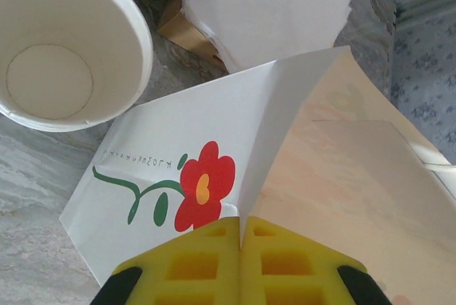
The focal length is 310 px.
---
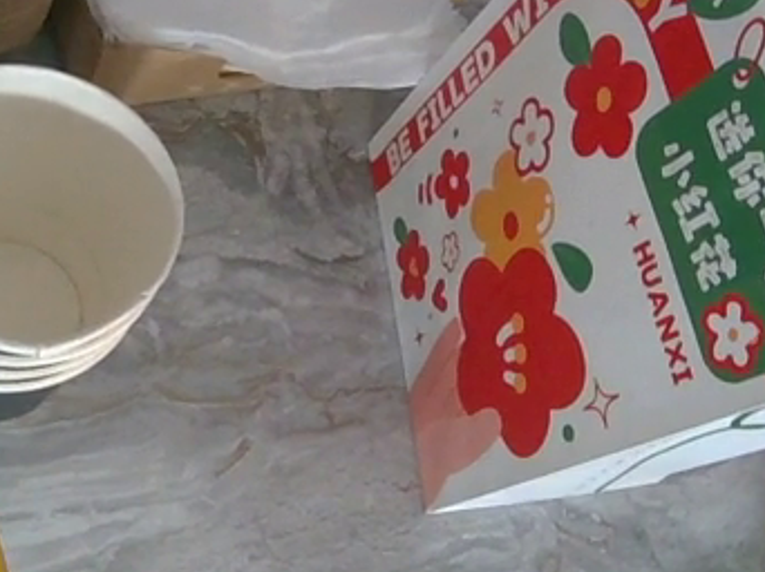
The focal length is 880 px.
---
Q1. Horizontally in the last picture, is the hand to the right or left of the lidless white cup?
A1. right

